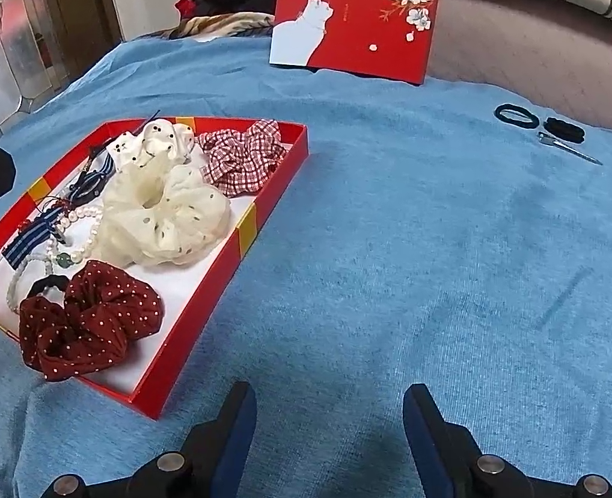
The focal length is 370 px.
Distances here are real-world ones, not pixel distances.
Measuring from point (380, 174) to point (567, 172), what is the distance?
0.198 m

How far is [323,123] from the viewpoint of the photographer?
0.361 m

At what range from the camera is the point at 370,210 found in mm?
268

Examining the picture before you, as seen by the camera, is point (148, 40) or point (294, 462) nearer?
point (294, 462)

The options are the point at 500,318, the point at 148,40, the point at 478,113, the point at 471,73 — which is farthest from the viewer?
the point at 148,40

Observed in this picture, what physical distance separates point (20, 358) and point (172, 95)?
39.2 centimetres

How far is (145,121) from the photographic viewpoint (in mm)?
354

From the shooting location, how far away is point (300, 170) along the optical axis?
1.016 ft

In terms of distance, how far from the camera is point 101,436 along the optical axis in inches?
6.26

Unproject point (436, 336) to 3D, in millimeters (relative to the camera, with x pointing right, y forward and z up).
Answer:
(73, 191, -48)

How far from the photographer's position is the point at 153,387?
6.40 inches

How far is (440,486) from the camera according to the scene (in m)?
0.068

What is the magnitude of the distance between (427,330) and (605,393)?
0.121 metres

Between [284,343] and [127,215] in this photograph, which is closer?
[284,343]

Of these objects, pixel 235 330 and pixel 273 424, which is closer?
pixel 273 424

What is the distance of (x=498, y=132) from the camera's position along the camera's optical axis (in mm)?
342

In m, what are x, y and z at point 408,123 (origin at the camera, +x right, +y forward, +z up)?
(0.102, 0.351, 0.130)

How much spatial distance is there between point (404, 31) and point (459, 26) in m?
0.118

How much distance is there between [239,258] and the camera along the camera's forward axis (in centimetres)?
23.6

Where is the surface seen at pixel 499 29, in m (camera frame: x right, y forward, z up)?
(0.277, 0.426, 0.340)

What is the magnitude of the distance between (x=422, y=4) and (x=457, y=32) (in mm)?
104

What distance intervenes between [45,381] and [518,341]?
0.955ft

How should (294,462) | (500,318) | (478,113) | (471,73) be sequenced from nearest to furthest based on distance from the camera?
1. (294,462)
2. (500,318)
3. (478,113)
4. (471,73)
